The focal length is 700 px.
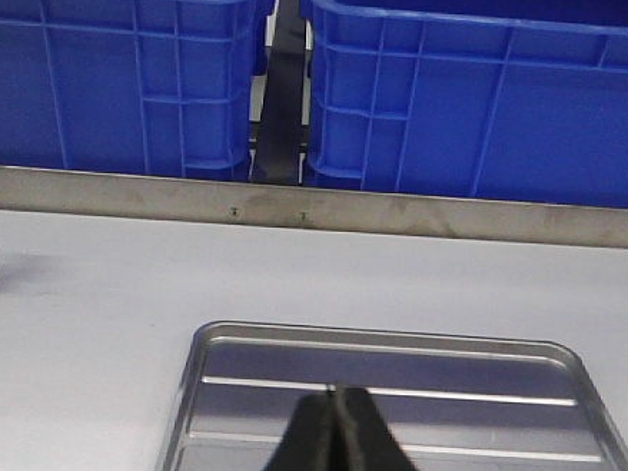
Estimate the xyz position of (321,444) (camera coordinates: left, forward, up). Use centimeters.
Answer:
(-0.1, 9.3, -2.8)

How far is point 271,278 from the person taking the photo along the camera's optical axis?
51.0 centimetres

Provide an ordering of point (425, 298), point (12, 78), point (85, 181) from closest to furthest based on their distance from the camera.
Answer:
point (425, 298)
point (12, 78)
point (85, 181)

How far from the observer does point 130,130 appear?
0.555 m

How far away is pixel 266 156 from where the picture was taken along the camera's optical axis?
61.6 centimetres

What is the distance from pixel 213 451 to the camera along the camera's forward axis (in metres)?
0.350

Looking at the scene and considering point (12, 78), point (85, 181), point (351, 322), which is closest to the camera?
point (351, 322)

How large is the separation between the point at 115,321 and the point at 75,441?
0.108 metres

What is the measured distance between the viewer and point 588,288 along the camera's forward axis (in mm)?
528

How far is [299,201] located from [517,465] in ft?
0.948

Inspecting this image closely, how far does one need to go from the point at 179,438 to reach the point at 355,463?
0.943ft

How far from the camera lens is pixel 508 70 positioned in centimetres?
52.1

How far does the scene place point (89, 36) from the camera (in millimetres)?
512

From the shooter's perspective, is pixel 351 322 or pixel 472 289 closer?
pixel 351 322

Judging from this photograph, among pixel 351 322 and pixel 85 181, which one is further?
pixel 85 181

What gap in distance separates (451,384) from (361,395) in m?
0.316

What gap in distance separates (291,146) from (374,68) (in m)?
0.137

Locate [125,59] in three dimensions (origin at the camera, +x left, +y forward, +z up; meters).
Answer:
(0.138, 0.521, 0.128)

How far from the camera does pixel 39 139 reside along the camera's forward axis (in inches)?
22.16

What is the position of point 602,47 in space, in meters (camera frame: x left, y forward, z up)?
(-0.206, 0.506, 0.133)

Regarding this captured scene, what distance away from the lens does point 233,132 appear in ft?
1.862

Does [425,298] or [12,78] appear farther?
[12,78]

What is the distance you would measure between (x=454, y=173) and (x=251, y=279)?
19.2 centimetres
